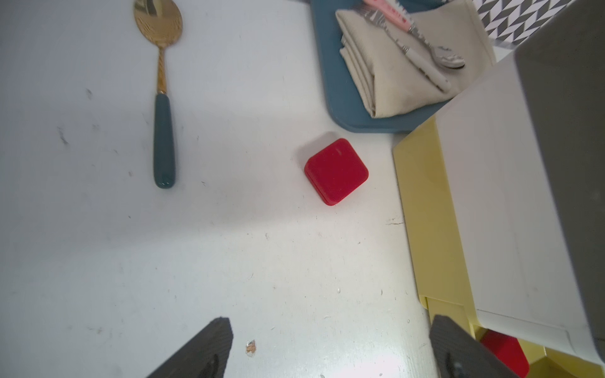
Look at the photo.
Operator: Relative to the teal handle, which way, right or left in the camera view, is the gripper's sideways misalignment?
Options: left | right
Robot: right
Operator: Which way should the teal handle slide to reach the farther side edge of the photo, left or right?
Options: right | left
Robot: right
